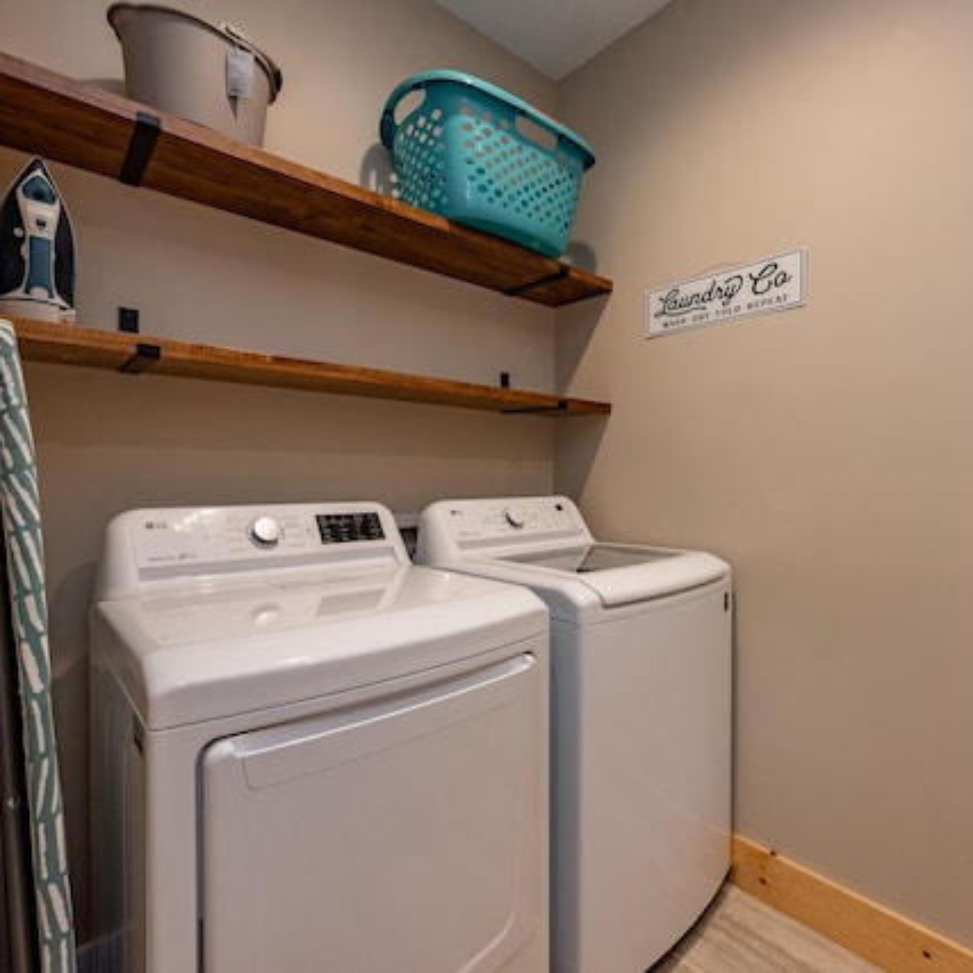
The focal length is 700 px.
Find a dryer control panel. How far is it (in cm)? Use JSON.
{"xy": [242, 541], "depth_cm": 146.2}
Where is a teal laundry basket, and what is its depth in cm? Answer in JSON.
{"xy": [486, 158], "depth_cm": 165.9}
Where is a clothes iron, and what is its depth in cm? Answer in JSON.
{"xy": [33, 249], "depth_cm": 124.1}
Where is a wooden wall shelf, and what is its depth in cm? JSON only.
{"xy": [240, 178], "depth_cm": 147.3}
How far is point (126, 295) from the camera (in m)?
1.496
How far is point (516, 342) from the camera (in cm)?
223.3
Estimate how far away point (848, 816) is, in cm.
158.9
